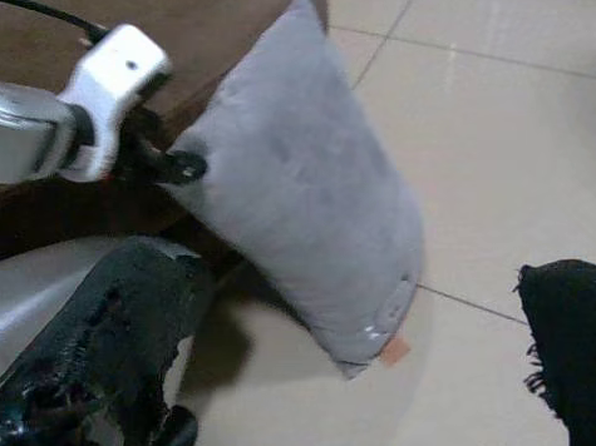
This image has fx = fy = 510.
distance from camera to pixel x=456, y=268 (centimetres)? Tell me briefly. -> Pixel x=456, y=268 is at a depth of 74.7 cm.
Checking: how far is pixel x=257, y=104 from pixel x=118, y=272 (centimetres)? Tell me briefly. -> The straight-line distance between pixel x=257, y=104 and pixel x=118, y=272 is 39.6 cm.
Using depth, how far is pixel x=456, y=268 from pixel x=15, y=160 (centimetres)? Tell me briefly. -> The estimated distance from pixel x=15, y=160 to pixel x=456, y=268 is 59.8 cm.
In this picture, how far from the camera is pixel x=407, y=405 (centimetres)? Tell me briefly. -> The camera's distance to pixel x=407, y=405 comes out to 65.6 cm.
